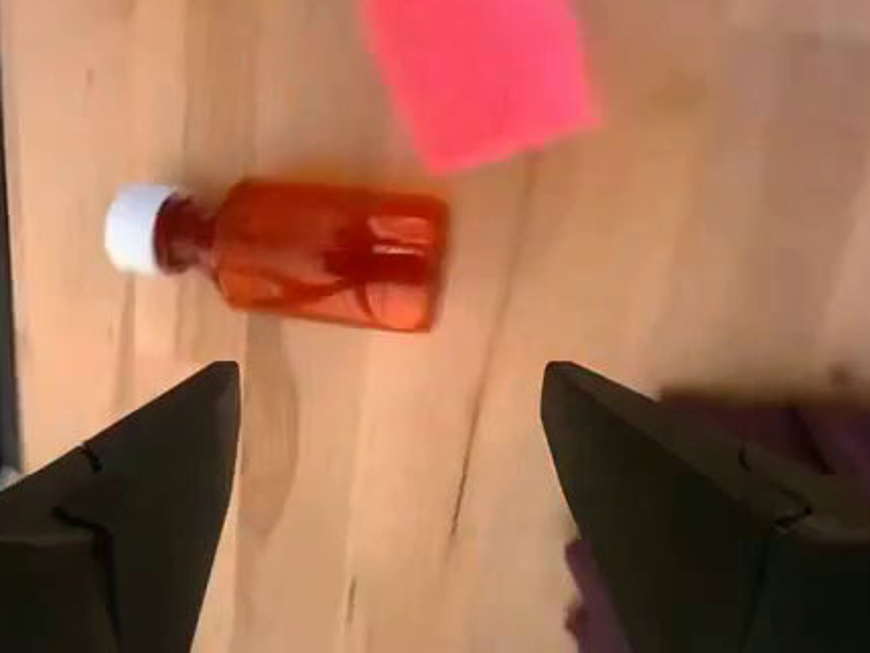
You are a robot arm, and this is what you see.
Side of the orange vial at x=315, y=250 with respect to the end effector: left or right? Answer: left
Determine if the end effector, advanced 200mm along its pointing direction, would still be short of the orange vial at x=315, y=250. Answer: no
